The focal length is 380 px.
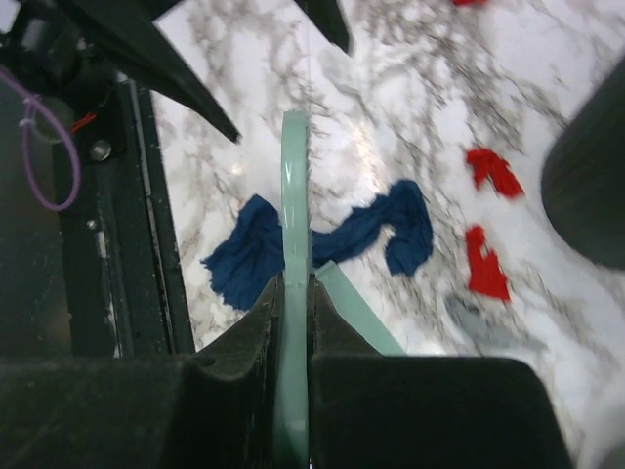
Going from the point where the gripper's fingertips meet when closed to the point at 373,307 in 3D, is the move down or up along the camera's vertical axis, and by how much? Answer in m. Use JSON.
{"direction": "down", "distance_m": 0.057}

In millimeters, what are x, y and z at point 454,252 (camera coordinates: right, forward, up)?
(151, 414, -17)

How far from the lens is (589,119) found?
297 mm

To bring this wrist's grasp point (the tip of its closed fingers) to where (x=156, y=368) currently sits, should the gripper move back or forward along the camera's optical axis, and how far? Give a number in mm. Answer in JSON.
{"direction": "back", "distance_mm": 117}

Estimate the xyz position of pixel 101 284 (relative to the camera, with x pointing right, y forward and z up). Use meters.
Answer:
(-0.270, 0.481, -0.061)

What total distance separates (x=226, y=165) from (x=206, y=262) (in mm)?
125

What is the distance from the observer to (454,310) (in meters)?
0.39

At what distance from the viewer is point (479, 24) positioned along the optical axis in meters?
0.46

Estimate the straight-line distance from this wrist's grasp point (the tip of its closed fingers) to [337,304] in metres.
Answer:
0.28

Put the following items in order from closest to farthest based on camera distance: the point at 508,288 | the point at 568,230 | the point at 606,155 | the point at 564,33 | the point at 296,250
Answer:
1. the point at 296,250
2. the point at 606,155
3. the point at 568,230
4. the point at 508,288
5. the point at 564,33

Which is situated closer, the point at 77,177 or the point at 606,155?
the point at 606,155

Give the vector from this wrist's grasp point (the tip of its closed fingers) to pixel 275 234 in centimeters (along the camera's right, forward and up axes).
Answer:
(-3.7, 27.3, 2.2)

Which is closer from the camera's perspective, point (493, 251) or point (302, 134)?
point (302, 134)

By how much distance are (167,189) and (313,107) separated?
0.707 feet

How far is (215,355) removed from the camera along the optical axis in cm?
7.7

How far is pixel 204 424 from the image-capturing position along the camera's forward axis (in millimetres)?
42

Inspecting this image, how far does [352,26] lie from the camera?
488mm

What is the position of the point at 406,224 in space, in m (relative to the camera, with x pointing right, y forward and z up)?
(0.098, 0.411, 0.013)

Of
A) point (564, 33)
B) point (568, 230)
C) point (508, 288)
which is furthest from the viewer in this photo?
point (564, 33)

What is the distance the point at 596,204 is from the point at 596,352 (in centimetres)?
16.2

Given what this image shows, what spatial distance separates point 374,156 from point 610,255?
0.823 ft

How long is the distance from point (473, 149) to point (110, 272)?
0.46 m

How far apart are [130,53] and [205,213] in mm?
316

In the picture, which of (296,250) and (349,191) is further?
(349,191)

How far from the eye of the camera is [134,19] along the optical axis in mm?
145

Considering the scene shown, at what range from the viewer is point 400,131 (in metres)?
0.45

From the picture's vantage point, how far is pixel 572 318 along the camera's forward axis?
381mm
